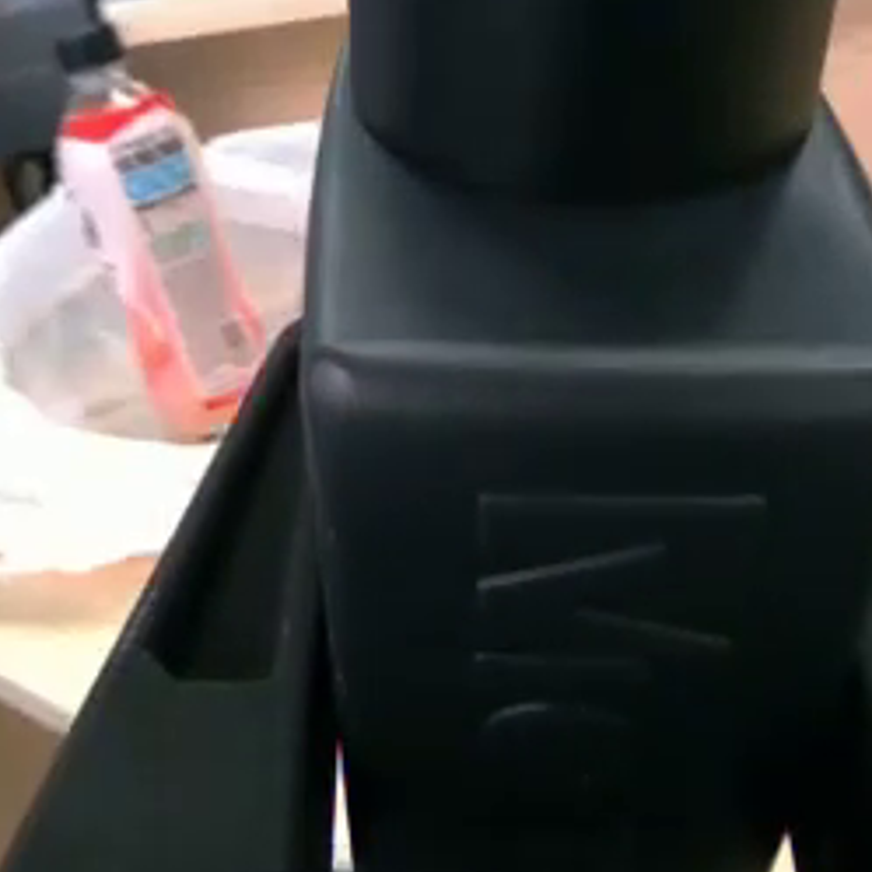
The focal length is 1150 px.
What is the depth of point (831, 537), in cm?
6.8
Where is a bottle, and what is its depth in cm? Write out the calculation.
Location: (131, 166)
Endpoints: (98, 251), (212, 206)
Apparent span = √((212 - 98)² + (251 - 206)²) = 123 px
True span ≈ 5.7 cm
Distance = focal length × true span / apparent span = 1150 × 5.7 / 123 = 53.3 cm
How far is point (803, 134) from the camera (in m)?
0.076
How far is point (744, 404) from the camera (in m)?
0.063
